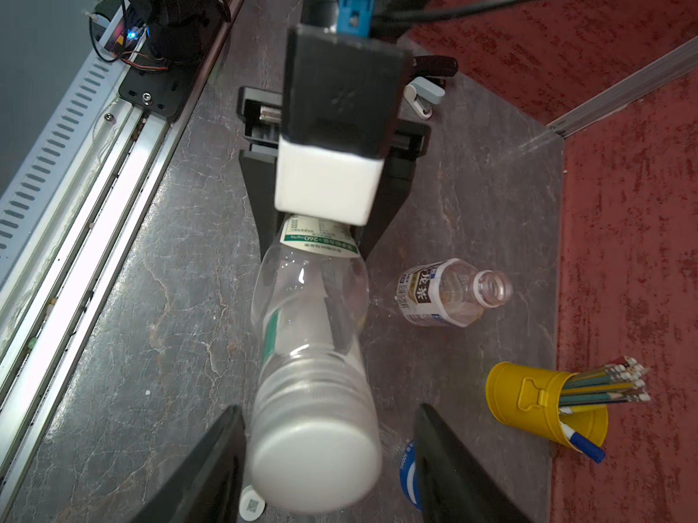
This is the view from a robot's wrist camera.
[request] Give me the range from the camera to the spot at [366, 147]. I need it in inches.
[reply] I'd say 3.1 inches.
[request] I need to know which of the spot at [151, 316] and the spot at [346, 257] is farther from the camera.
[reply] I'd go with the spot at [151, 316].
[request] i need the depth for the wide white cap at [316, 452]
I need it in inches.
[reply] The camera is 3.2 inches from the wide white cap at [316, 452].
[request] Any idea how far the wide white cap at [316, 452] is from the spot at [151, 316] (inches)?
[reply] My estimate is 13.3 inches.
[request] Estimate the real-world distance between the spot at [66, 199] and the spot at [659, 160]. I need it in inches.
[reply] It comes to 35.8 inches.
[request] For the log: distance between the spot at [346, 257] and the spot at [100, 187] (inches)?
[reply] About 14.1 inches apart.
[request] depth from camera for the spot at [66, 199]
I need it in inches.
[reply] It's roughly 12.3 inches from the lens.
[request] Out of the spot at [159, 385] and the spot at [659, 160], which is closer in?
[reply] The nearer one is the spot at [159, 385].
